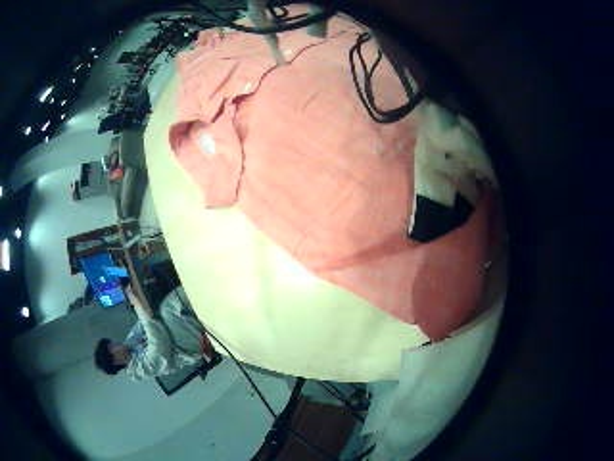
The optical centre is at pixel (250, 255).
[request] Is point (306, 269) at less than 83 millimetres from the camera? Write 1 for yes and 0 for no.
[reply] 0
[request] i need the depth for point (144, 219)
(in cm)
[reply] 295.1
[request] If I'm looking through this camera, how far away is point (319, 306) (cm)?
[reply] 14.5
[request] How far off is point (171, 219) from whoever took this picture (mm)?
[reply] 298
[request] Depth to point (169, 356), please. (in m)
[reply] 0.822
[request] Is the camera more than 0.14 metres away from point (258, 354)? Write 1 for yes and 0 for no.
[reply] 1
